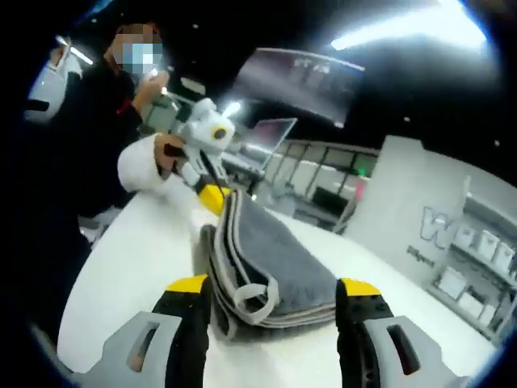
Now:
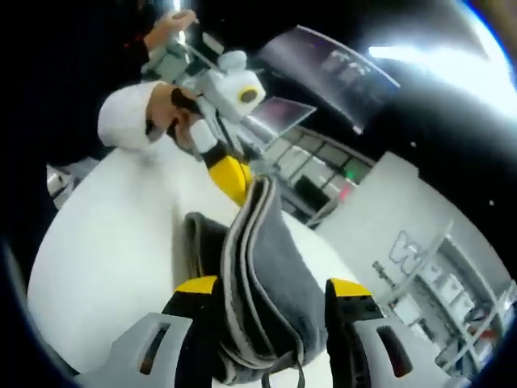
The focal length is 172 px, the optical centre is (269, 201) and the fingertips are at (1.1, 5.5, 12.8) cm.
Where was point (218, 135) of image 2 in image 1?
[200, 170]
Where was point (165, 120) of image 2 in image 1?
[169, 163]
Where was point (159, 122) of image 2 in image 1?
[165, 165]
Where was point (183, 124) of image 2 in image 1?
[179, 165]
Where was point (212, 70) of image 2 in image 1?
[189, 120]
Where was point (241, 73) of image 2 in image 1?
[208, 118]
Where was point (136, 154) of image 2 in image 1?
[153, 193]
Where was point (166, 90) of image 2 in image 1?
[163, 140]
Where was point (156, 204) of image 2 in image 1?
[174, 228]
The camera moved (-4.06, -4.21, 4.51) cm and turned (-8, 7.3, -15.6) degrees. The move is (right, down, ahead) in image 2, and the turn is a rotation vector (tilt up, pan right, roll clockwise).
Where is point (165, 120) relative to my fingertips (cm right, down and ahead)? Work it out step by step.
Match in image 1: (169, 163)
Lens distortion: too large to triangulate
Estimated depth ≈ 18.0 cm
Right of the camera ≈ -13.9 cm
Down from the camera ≈ -10.8 cm
Offset = (right, down, depth) - fingertips = (-13.9, -10.8, 18.0) - (1.1, 5.5, 12.8) = (-15.0, -16.3, 5.2) cm
Between the fingers? no
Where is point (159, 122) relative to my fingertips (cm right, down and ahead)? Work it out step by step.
Match in image 1: (165, 165)
Lens distortion: too large to triangulate
Estimated depth ≈ 18.0 cm
Right of the camera ≈ -14.9 cm
Down from the camera ≈ -10.7 cm
Offset = (right, down, depth) - fingertips = (-14.9, -10.7, 18.0) - (1.1, 5.5, 12.8) = (-16.0, -16.2, 5.2) cm
Between the fingers? no
